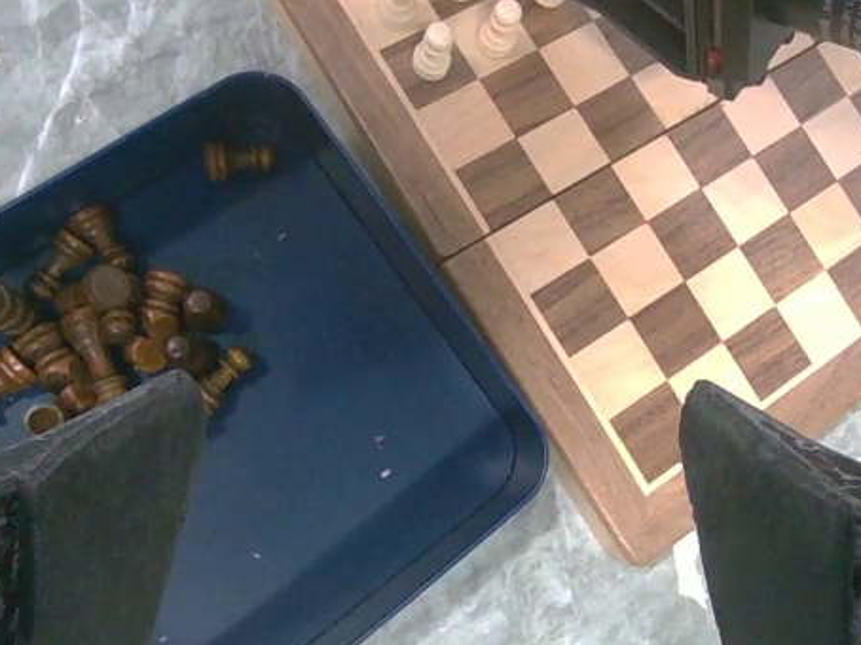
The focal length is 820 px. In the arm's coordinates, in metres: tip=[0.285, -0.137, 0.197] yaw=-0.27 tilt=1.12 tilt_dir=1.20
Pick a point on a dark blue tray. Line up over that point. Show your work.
Dark blue tray: pixel (376, 458)
Spot straight below the gripper: (363, 435)
Offset right in the image ≈ 0.006 m
Offset up in the image ≈ -0.009 m
Image right, in the arm's axes = (cos(yaw), sin(yaw)) = (cos(-0.27), sin(-0.27)) = (0.964, -0.267)
Image up, in the arm's axes = (-sin(yaw), cos(yaw)) = (0.267, 0.964)
Move = offset right * image right + offset up * image up = 0.006 * (0.964, -0.267) + (-0.009) * (0.267, 0.964) = (0.003, -0.010) m
Goal = tip + move = (0.285, -0.137) + (0.003, -0.010) = (0.288, -0.147) m
Length of the move = sqrt(0.003^2 + (-0.010)^2) = 0.010 m
Lined up before the move (within 0.02 m)? 0.010 < 0.02, so yes
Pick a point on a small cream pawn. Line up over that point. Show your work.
Small cream pawn: pixel (499, 31)
Spot straight below the gripper: (363, 435)
Offset right in the image ≈ 0.046 m
Offset up in the image ≈ 0.160 m
Image right, in the arm's axes = (cos(yaw), sin(yaw)) = (cos(-0.27), sin(-0.27)) = (0.964, -0.267)
Image up, in the arm's axes = (-sin(yaw), cos(yaw)) = (0.267, 0.964)
Move = offset right * image right + offset up * image up = 0.046 * (0.964, -0.267) + 0.160 * (0.267, 0.964) = (0.087, 0.142) m
Goal = tip + move = (0.285, -0.137) + (0.087, 0.142) = (0.372, 0.005) m
Length of the move = sqrt(0.087^2 + 0.142^2) = 0.167 m
Lined up before the move (within 0.02 m)? 0.167 >= 0.02, so no
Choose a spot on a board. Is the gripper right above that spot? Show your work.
Board: pixel (750, 243)
Spot straight below the gripper: (363, 435)
Offset right in the image ≈ 0.162 m
Offset up in the image ≈ 0.083 m
Image right, in the arm's axes = (cos(yaw), sin(yaw)) = (cos(-0.27), sin(-0.27)) = (0.964, -0.267)
Image up, in the arm's axes = (-sin(yaw), cos(yaw)) = (0.267, 0.964)
Move = offset right * image right + offset up * image up = 0.162 * (0.964, -0.267) + 0.083 * (0.267, 0.964) = (0.178, 0.037) m
Goal = tip + move = (0.285, -0.137) + (0.178, 0.037) = (0.463, -0.100) m
Length of the move = sqrt(0.178^2 + 0.037^2) = 0.182 m
Lined up (within 0.02 m)? 0.182 >= 0.02, so no
